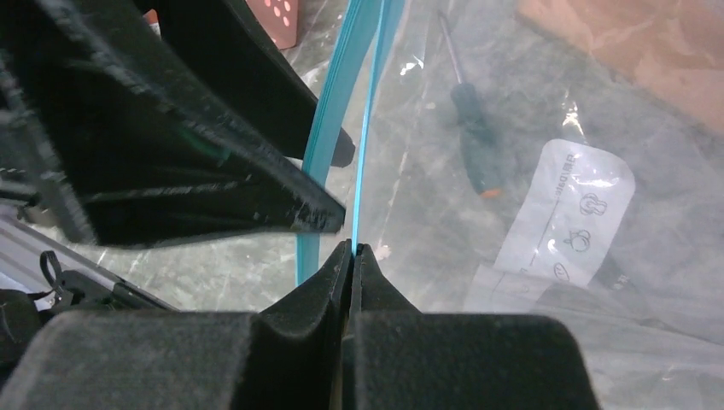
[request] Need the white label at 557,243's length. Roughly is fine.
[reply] ~10 centimeters
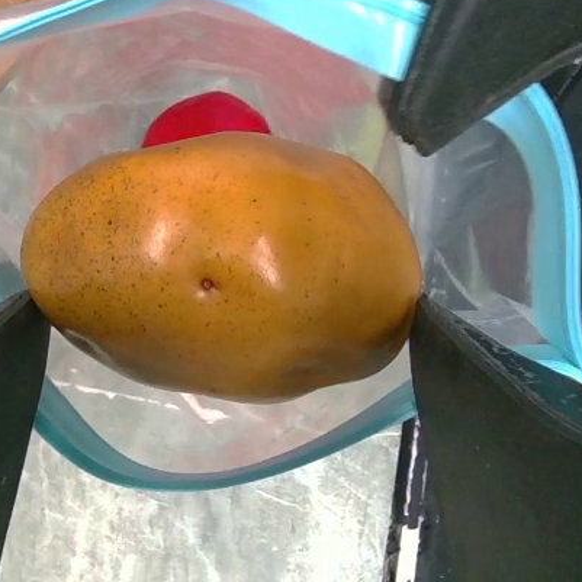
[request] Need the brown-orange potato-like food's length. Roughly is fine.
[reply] ~9 centimeters
